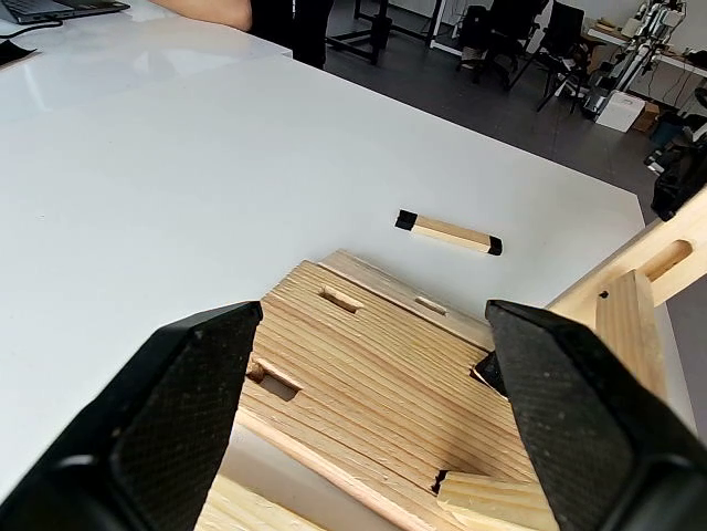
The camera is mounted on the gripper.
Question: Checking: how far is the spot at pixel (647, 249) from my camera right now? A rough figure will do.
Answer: It's 7 inches away.

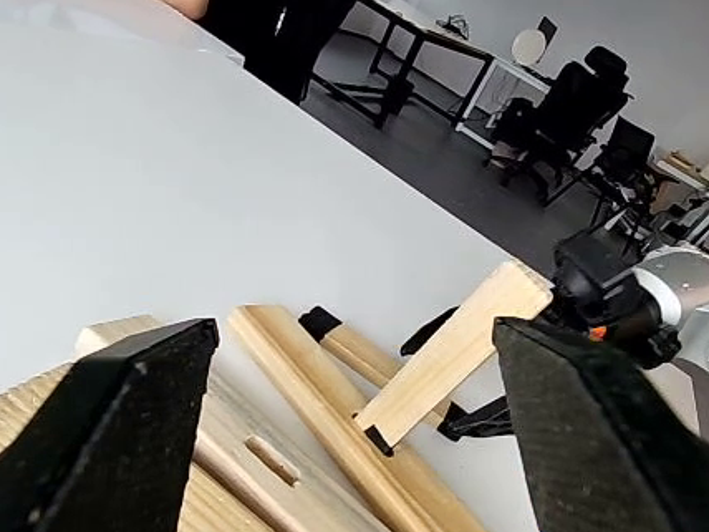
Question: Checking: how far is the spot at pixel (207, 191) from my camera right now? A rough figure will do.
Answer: It's 17 inches away.

